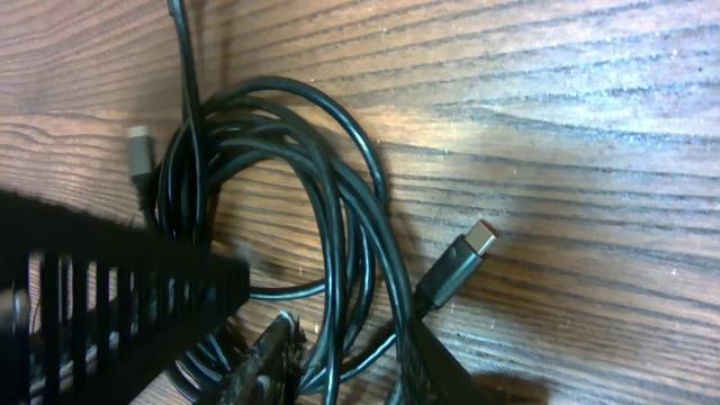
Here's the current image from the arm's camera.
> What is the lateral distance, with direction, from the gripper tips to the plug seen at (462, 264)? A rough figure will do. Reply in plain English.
Best guess: 3 cm to the right.
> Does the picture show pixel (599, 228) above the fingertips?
Yes.
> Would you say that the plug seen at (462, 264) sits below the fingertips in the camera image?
No.
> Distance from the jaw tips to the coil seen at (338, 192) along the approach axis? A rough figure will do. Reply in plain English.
About 4 cm along the axis.
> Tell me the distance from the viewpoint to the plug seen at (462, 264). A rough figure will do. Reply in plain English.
I'd say 11 cm.
